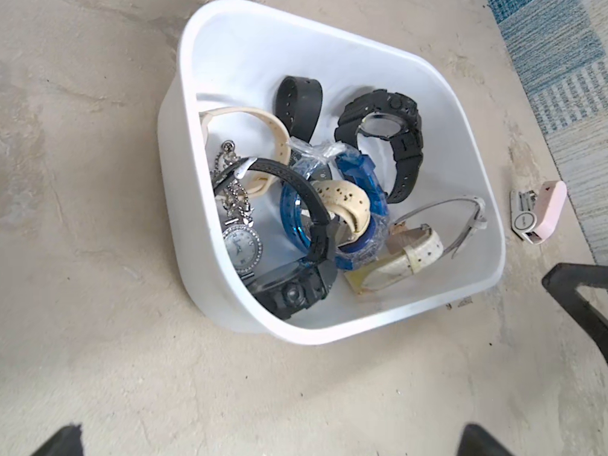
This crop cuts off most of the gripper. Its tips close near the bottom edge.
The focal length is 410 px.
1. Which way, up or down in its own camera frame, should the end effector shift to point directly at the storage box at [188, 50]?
up
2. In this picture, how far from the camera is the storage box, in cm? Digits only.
17.7
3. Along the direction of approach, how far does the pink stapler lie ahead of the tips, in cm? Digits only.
32.8
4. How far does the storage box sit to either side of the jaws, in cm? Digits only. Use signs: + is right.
-3.7
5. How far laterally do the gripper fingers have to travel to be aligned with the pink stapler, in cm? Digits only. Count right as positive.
+28.6
